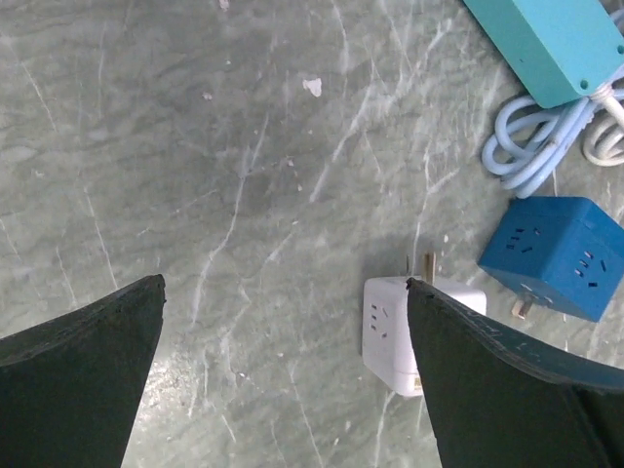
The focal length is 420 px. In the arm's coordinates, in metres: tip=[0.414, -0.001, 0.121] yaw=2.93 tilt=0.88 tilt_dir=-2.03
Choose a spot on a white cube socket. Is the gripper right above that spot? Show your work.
White cube socket: pixel (389, 361)
Going straight down, the gripper lands at: (240, 257)
Error right in the picture ≈ 0.078 m
Error up in the picture ≈ -0.056 m
Picture right, in the arm's axes = (cos(yaw), sin(yaw)) = (cos(2.93), sin(2.93)) = (-0.978, 0.210)
Picture up, in the arm's axes = (-sin(yaw), cos(yaw)) = (-0.210, -0.978)
Move = error right · picture right + error up · picture up = 0.078 · (-0.978, 0.210) + (-0.056) · (-0.210, -0.978) = (-0.065, 0.071) m
Goal = tip + move = (0.414, -0.001) + (-0.065, 0.071) = (0.349, 0.070) m
Distance to move = √((-0.065)² + 0.071²) = 0.096 m
Lined up (within 0.02 m)? 0.096 ≥ 0.02, so no
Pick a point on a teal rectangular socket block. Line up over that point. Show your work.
Teal rectangular socket block: pixel (559, 41)
Going straight down, the gripper lands at: (240, 257)
Error right in the picture ≈ 0.182 m
Error up in the picture ≈ 0.131 m
Picture right, in the arm's axes = (cos(yaw), sin(yaw)) = (cos(2.93), sin(2.93)) = (-0.978, 0.210)
Picture up, in the arm's axes = (-sin(yaw), cos(yaw)) = (-0.210, -0.978)
Move = error right · picture right + error up · picture up = 0.182 · (-0.978, 0.210) + 0.131 · (-0.210, -0.978) = (-0.206, -0.090) m
Goal = tip + move = (0.414, -0.001) + (-0.206, -0.090) = (0.208, -0.091) m
Distance to move = √((-0.206)² + (-0.090)²) = 0.225 m
Already lined up (within 0.02 m)? 0.225 ≥ 0.02, so no
